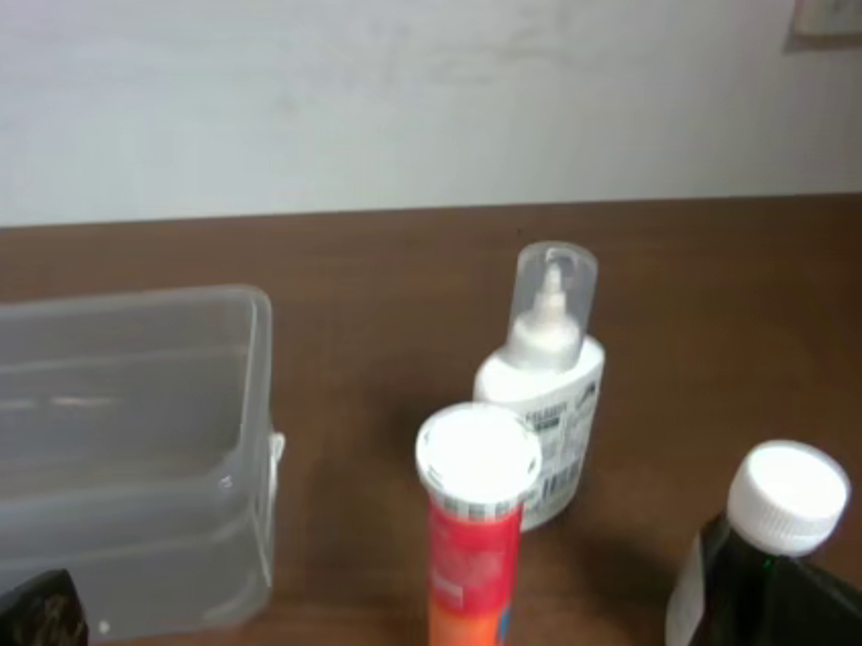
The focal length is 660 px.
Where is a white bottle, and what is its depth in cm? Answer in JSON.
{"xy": [541, 375], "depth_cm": 27.0}
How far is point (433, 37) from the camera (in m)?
0.533
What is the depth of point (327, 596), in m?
0.302
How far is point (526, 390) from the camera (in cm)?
26.8
